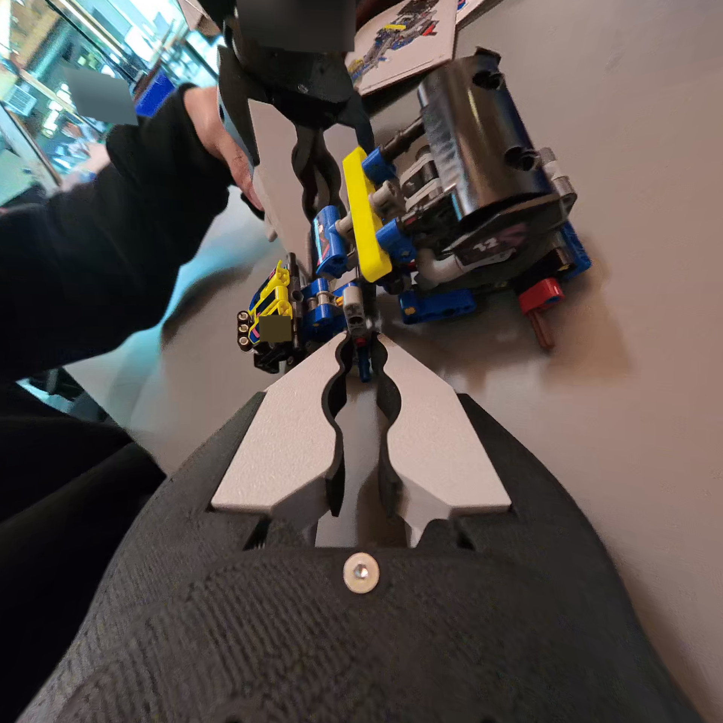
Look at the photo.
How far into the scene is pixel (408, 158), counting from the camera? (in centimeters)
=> Approximately 21.4 cm.
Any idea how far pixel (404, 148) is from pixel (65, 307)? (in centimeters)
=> roughly 33.8 cm
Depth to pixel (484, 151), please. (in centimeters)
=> About 8.0 cm.
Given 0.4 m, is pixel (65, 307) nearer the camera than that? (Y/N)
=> Y.
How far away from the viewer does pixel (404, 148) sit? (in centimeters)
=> Roughly 10.5 cm.
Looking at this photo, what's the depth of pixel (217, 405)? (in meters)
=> 0.247 m or so.
